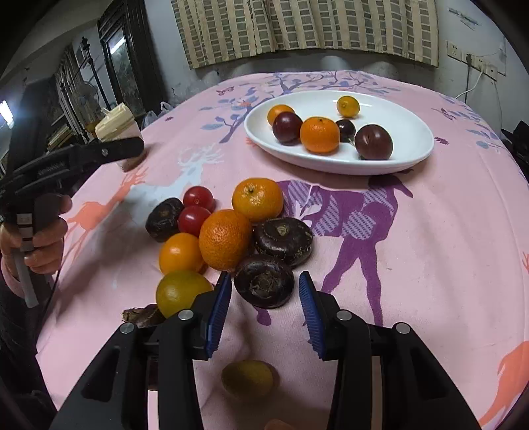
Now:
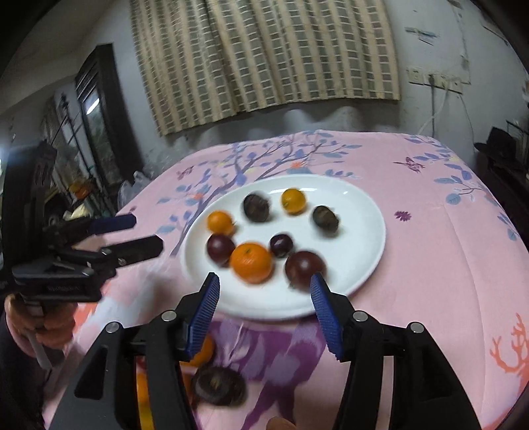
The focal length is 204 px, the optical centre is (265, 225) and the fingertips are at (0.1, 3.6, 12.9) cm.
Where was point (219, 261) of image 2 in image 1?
[284, 138]
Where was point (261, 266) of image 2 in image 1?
[331, 136]
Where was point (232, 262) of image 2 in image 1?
[302, 134]
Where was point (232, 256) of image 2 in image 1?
[301, 129]
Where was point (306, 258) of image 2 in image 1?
[377, 130]
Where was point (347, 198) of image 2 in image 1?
[398, 113]
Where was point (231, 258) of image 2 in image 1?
[300, 132]
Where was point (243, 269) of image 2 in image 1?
[315, 135]
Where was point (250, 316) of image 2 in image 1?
[324, 170]
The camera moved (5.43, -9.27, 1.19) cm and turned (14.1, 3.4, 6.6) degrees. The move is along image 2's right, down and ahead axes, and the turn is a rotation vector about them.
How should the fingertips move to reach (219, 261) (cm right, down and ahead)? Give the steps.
Same point in image 1: (284, 138)
Lens distortion: too large to triangulate
Depth by eye ~ 22.9 cm
Right of the camera ~ -5.4 cm
Down from the camera ~ 4.2 cm
Offset = (right, down, depth) - fingertips = (-5.4, 4.2, 22.9) - (0.1, 3.6, 12.9) = (-5.5, 0.6, 10.0) cm
Would closing now pinch that exact spot? no
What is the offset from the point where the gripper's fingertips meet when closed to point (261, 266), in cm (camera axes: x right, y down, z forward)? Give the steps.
Same point in image 1: (331, 136)
Lens distortion: too large to triangulate
Depth by eye ~ 20.0 cm
Right of the camera = (x - centre x) * depth / focal length = (261 - 265) * 20.0 / 204 = -0.4 cm
Down from the camera = (y - centre y) * depth / focal length = (266 - 225) * 20.0 / 204 = 4.0 cm
Offset = (right, down, depth) - fingertips = (-0.4, 4.0, 20.0) - (0.1, 3.6, 12.9) = (-0.5, 0.4, 7.1) cm
Would closing now pinch that exact spot? no
